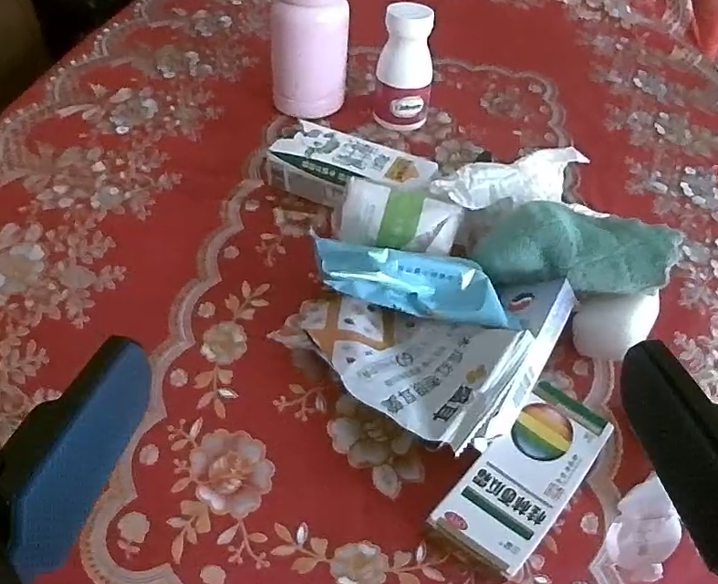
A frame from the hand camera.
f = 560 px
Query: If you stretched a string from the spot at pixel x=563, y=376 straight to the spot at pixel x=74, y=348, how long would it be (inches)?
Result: 11.9 inches.
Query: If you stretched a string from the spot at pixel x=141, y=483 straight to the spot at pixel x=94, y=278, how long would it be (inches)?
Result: 6.0 inches.
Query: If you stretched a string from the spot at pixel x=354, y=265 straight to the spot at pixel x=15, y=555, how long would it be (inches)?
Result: 9.3 inches.
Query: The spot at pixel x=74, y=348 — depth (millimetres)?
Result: 323 millimetres.
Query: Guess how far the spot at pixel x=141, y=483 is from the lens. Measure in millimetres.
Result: 276 millimetres.
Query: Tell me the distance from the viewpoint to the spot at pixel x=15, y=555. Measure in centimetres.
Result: 6.4 centimetres.
